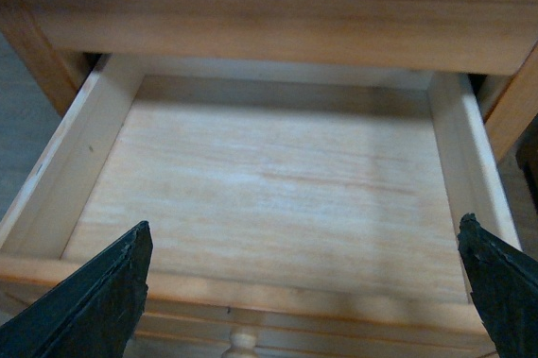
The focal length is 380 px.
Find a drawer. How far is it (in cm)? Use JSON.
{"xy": [303, 192], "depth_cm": 35.6}
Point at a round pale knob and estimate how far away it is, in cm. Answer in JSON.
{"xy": [243, 333], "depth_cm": 23.8}
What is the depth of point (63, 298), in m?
0.072
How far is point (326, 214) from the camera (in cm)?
34.1
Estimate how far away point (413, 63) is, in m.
0.285
